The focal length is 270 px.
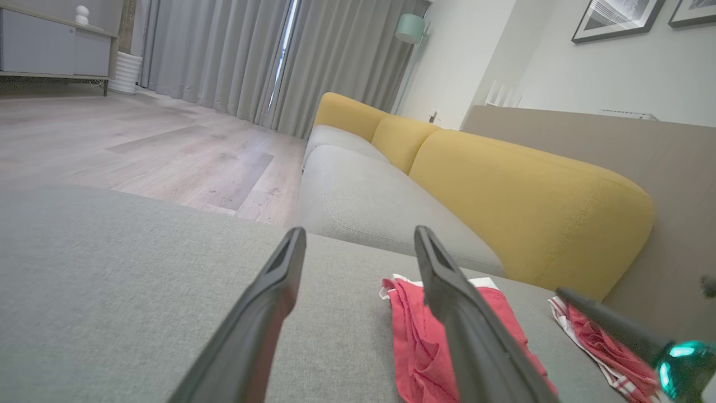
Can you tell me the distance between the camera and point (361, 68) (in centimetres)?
337.0

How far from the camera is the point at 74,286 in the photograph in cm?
20.8

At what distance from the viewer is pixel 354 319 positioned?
0.279 metres

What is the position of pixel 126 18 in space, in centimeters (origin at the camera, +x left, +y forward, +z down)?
(207.7, 233.5, -175.9)

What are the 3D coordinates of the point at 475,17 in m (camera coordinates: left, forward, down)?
(-0.919, 2.083, -1.532)

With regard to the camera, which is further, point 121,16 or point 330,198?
point 121,16

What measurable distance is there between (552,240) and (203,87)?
371.6 cm

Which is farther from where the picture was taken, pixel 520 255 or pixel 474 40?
pixel 474 40

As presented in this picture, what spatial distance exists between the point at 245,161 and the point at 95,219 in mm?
1694

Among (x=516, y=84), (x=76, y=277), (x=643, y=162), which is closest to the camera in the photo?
(x=76, y=277)

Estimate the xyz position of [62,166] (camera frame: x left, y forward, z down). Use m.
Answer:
(1.175, 1.035, -0.186)

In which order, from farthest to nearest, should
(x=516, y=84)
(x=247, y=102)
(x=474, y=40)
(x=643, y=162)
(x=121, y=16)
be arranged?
(x=247, y=102) → (x=121, y=16) → (x=474, y=40) → (x=516, y=84) → (x=643, y=162)

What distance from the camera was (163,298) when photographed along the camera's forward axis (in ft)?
0.745

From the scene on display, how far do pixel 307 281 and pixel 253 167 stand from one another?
1.691 m

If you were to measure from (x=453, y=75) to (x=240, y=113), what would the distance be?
2497 mm

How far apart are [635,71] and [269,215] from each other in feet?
5.770

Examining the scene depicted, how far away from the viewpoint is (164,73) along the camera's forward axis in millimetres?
3048

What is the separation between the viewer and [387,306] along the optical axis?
0.314 meters

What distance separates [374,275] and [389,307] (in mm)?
64

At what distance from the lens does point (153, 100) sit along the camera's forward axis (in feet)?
8.682

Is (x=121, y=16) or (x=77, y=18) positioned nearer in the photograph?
(x=77, y=18)

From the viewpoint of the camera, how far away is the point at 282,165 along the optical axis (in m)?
2.121

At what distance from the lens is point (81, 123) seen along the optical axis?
1478 mm
